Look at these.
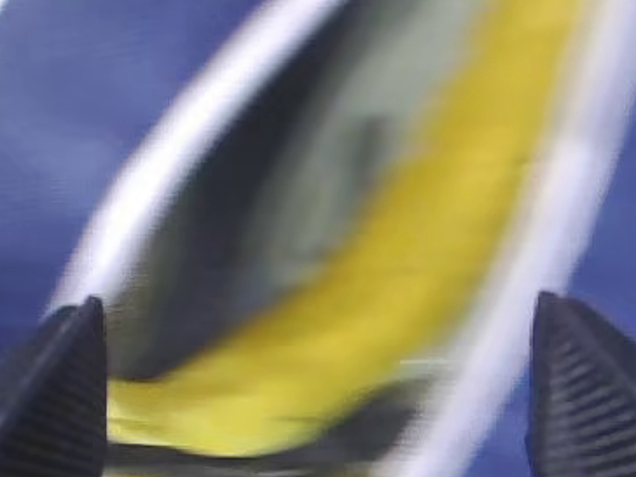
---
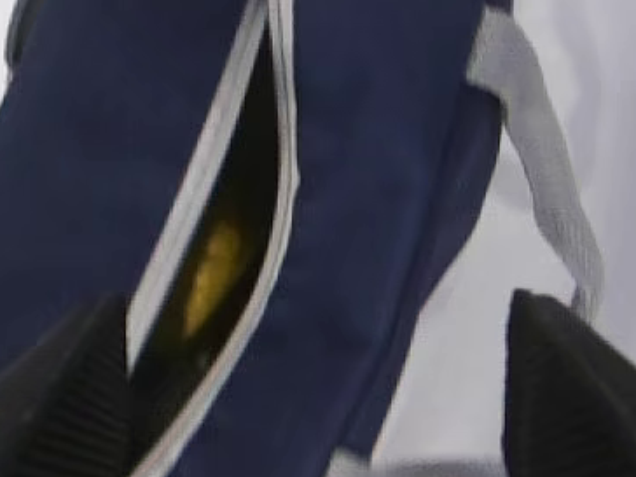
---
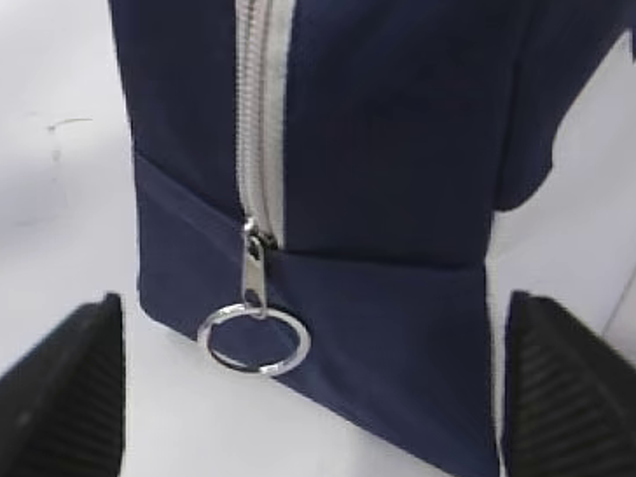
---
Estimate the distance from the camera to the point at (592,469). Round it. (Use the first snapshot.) 10 cm
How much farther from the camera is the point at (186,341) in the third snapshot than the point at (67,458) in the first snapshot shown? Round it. 22 cm
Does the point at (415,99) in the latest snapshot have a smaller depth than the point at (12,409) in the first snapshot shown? No
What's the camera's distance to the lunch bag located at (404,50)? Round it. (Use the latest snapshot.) 16 cm
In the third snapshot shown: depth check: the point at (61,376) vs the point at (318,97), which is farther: The point at (318,97)
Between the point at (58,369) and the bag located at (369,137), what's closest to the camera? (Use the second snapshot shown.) The point at (58,369)
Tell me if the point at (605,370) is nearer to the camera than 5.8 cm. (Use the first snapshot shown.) No
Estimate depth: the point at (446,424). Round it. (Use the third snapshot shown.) 24 cm
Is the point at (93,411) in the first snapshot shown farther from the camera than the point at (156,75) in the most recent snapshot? No
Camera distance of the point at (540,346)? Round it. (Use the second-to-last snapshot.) 10 cm
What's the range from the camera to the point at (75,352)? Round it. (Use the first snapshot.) 11 cm
